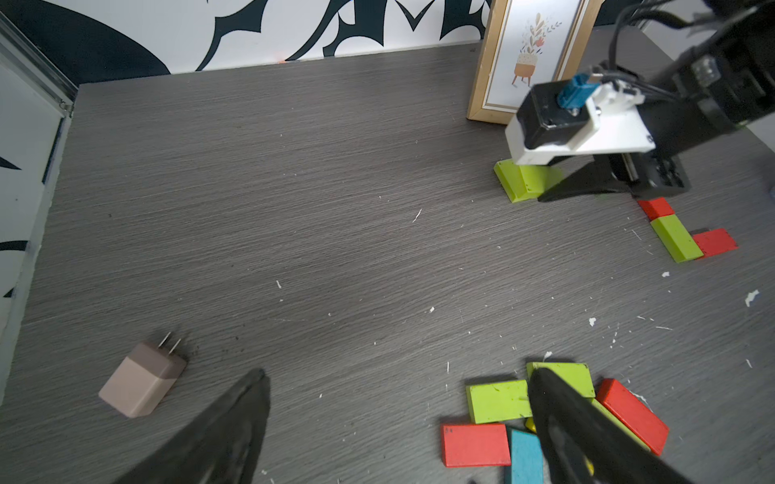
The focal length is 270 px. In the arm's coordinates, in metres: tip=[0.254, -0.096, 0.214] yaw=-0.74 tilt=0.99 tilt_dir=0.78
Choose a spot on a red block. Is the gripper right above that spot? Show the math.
Red block: pixel (474, 446)
Spot straight below the gripper: (379, 393)
Error right in the picture ≈ 0.087 m
Error up in the picture ≈ -0.040 m
Picture right, in the arm's axes = (cos(yaw), sin(yaw)) = (cos(-0.74), sin(-0.74)) = (0.738, -0.674)
Picture up, in the arm's axes = (-sin(yaw), cos(yaw)) = (0.674, 0.738)
Move = error right · picture right + error up · picture up = 0.087 · (0.738, -0.674) + (-0.040) · (0.674, 0.738) = (0.037, -0.088) m
New position = tip + move = (0.254, -0.096) + (0.037, -0.088) = (0.291, -0.184) m
Distance to move = √(0.037² + (-0.088)²) = 0.095 m
Lined up (within 0.02 m)? 0.095 ≥ 0.02, so no
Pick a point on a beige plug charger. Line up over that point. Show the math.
Beige plug charger: pixel (149, 370)
Spot straight below the gripper: (379, 393)
Error right in the picture ≈ -0.203 m
Error up in the picture ≈ 0.016 m
Picture right, in the arm's axes = (cos(yaw), sin(yaw)) = (cos(-0.74), sin(-0.74)) = (0.738, -0.674)
Picture up, in the arm's axes = (-sin(yaw), cos(yaw)) = (0.674, 0.738)
Move = error right · picture right + error up · picture up = -0.203 · (0.738, -0.674) + 0.016 · (0.674, 0.738) = (-0.139, 0.149) m
New position = tip + move = (0.254, -0.096) + (-0.139, 0.149) = (0.115, 0.053) m
Distance to move = √((-0.139)² + 0.149²) = 0.204 m
Lined up already (within 0.02 m)? 0.204 ≥ 0.02, so no
